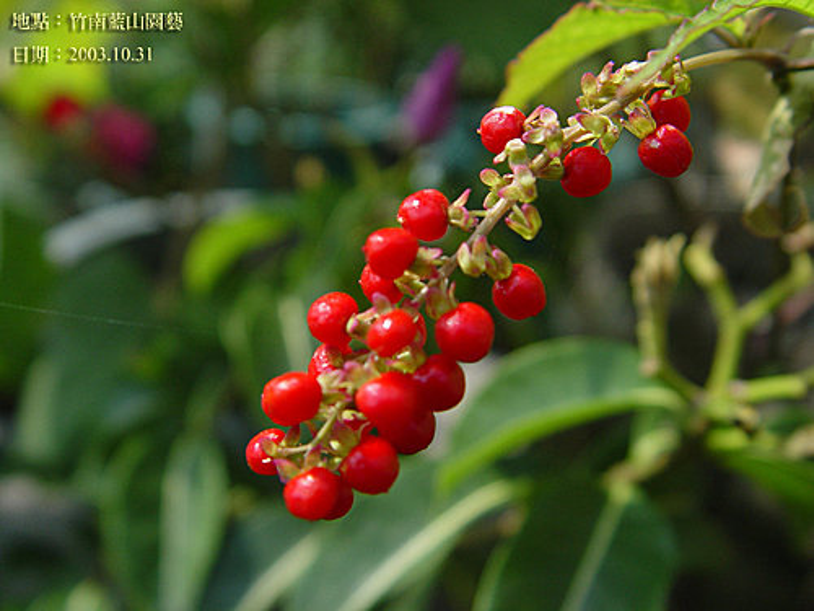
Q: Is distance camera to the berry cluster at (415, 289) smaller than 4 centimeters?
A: Nope
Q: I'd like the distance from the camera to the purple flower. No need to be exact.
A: ~23 centimeters
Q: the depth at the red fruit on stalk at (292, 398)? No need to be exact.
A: ~7 centimeters
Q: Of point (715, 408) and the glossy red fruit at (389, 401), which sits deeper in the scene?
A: Point (715, 408)
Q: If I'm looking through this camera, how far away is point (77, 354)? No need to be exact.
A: ~24 centimeters
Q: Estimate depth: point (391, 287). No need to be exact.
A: ~8 centimeters
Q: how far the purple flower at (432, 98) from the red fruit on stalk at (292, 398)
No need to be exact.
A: ~16 centimeters
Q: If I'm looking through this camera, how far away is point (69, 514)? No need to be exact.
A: ~23 centimeters
